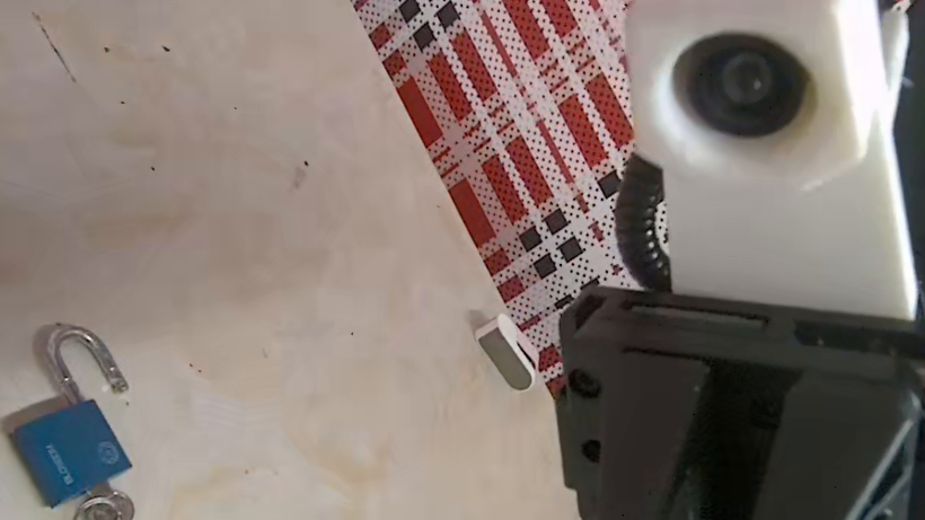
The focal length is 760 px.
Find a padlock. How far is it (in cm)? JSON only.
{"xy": [71, 449], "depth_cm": 33.0}
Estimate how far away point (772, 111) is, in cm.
11.4
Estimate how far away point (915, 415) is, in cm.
13.4
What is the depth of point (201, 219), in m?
0.465
